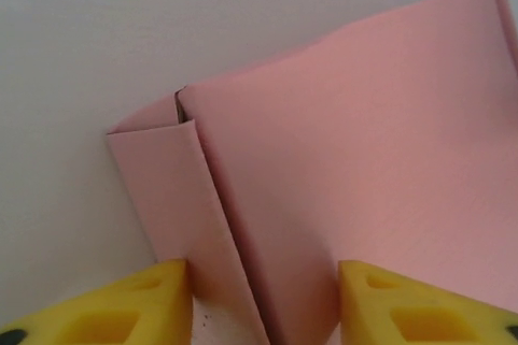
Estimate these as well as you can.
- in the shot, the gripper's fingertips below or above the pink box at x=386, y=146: below
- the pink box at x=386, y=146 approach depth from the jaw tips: 2 centimetres
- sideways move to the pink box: right: 3 centimetres
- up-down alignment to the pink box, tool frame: up: 2 centimetres
